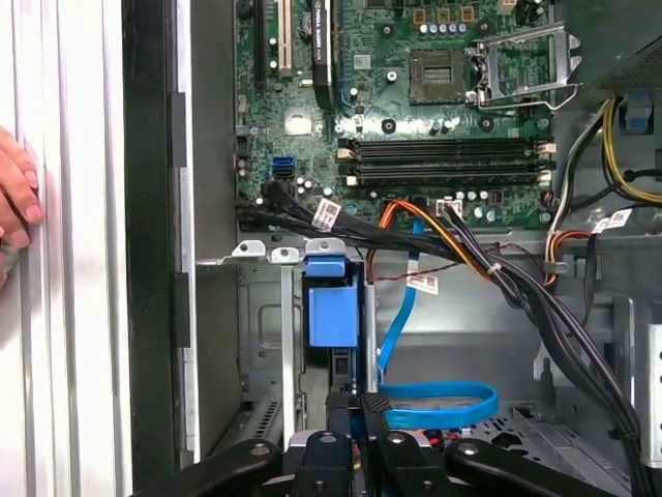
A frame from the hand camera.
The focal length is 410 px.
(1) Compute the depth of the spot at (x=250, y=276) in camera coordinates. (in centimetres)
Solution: about 34.0 cm
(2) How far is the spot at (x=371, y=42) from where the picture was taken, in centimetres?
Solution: about 32.1 cm
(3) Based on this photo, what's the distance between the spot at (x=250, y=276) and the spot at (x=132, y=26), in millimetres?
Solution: about 206 mm
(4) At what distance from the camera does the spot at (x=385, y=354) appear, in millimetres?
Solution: about 266 mm
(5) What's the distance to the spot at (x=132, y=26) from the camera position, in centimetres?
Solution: about 16.8 cm
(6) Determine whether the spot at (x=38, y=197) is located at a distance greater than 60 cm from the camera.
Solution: no
